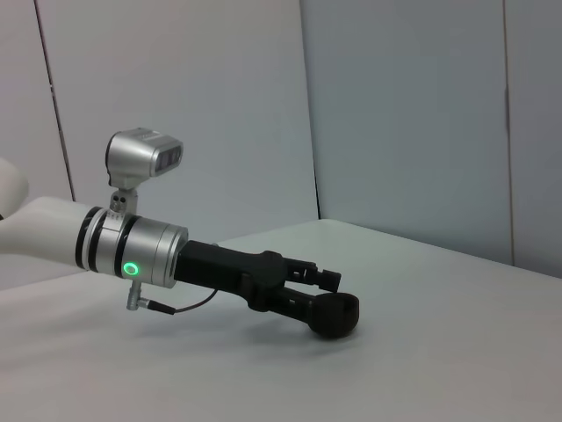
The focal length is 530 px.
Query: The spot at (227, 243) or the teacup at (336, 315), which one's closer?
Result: The teacup at (336, 315) is the nearer one.
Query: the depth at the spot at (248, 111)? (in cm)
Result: Depth: 86.1 cm.
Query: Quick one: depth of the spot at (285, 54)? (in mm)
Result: I'd say 879 mm.
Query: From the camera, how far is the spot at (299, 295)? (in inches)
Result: It's about 18.6 in away.
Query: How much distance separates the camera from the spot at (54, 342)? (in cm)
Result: I'd estimate 53.4 cm.
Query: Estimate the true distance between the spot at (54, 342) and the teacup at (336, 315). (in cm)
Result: That's roughly 28.6 cm.
